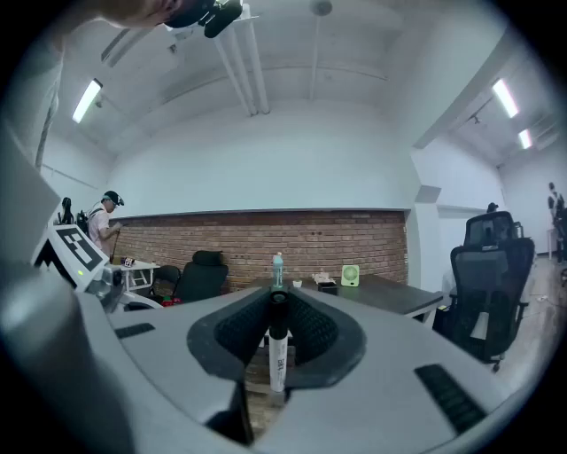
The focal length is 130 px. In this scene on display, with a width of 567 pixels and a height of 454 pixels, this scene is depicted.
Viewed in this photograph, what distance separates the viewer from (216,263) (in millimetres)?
1193

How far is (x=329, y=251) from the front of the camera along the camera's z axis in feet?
4.281

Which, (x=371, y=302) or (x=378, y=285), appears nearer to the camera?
(x=371, y=302)

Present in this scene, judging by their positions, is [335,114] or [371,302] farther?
[335,114]

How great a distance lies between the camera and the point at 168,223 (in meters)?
1.440

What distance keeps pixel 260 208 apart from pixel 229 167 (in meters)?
0.609

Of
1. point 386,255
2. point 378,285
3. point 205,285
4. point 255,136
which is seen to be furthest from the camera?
point 255,136

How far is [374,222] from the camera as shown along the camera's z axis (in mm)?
1326

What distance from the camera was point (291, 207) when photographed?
1249 millimetres

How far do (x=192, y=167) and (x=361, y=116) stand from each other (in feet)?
7.630

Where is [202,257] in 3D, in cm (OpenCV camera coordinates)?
(-80.6, 33.4, 120.2)

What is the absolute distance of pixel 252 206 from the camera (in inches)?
49.89

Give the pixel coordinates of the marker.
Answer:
(276, 359)

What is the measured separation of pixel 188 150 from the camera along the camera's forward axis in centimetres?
142.2

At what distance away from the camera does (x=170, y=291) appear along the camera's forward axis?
129.0 cm

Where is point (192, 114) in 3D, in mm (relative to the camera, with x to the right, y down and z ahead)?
(-1457, -1769, 1548)

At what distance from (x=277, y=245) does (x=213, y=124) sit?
1819 millimetres

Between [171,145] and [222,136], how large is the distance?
905mm
